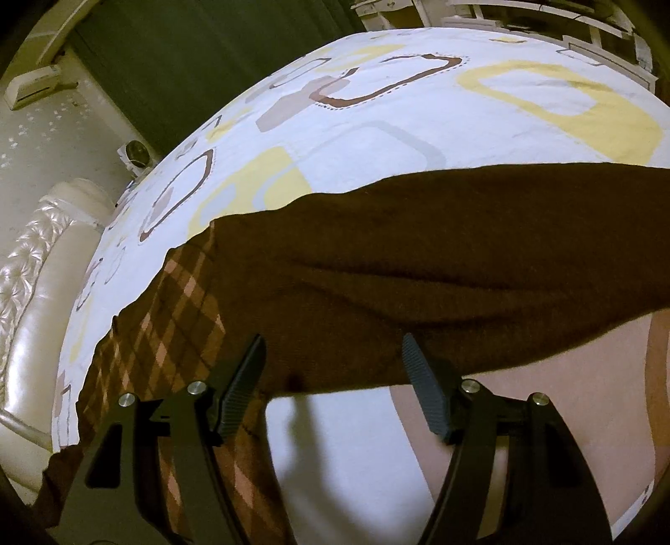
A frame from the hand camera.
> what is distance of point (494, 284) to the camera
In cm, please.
10.9 centimetres
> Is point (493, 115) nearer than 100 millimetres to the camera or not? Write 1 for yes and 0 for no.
0
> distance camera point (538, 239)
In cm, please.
10.4 centimetres
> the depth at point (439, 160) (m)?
0.172 metres
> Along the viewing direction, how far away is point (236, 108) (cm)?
77.8 centimetres
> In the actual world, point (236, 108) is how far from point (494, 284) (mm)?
1009 millimetres
